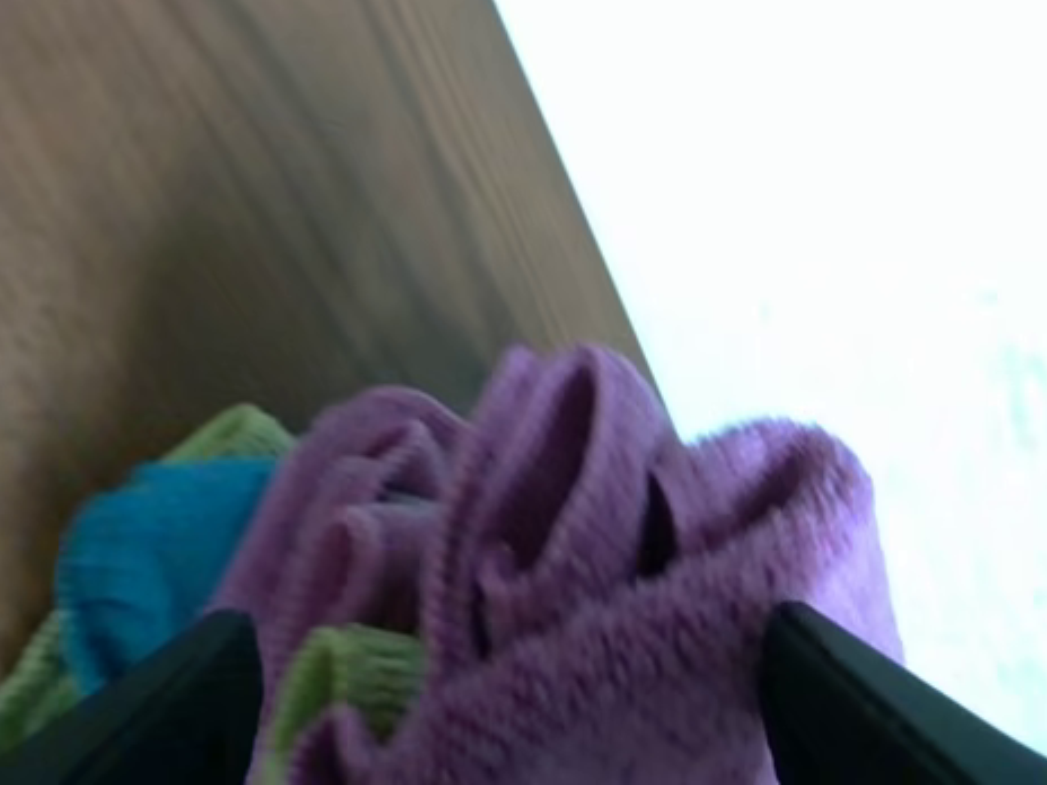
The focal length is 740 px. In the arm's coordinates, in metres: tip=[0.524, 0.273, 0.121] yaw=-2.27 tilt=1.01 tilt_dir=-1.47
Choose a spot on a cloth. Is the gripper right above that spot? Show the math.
Cloth: at (147, 544)
Spot straight below the gripper: (490, 640)
Gap right in the picture: about -0.011 m
Gap up in the picture: about 0.010 m
Picture right, in the arm's axes = (cos(yaw), sin(yaw)) = (cos(-2.27), sin(-2.27)) = (-0.644, -0.765)
Picture up, in the arm's axes = (-sin(yaw), cos(yaw)) = (0.765, -0.644)
Move = gap right * picture right + gap up * picture up = -0.011 * (-0.644, -0.765) + 0.010 * (0.765, -0.644) = (0.015, 0.002) m
Target = tip + move = (0.524, 0.273) + (0.015, 0.002) = (0.539, 0.275) m
Length of the move = sqrt(0.015^2 + 0.002^2) = 0.015 m
Lined up (within 0.02 m)? 0.015 < 0.02, so yes
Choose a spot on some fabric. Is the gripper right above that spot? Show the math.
Fabric: at (619, 547)
Spot straight below the gripper: (490, 640)
Gap right in the picture: about 0.009 m
Gap up in the picture: about 0.013 m
Picture right, in the arm's axes = (cos(yaw), sin(yaw)) = (cos(-2.27), sin(-2.27)) = (-0.644, -0.765)
Picture up, in the arm's axes = (-sin(yaw), cos(yaw)) = (0.765, -0.644)
Move = gap right * picture right + gap up * picture up = 0.009 * (-0.644, -0.765) + 0.013 * (0.765, -0.644) = (0.004, -0.015) m
Target = tip + move = (0.524, 0.273) + (0.004, -0.015) = (0.528, 0.258) m
Length of the move = sqrt(0.004^2 + (-0.015)^2) = 0.016 m
Lined up (within 0.02 m)? 0.016 < 0.02, so yes
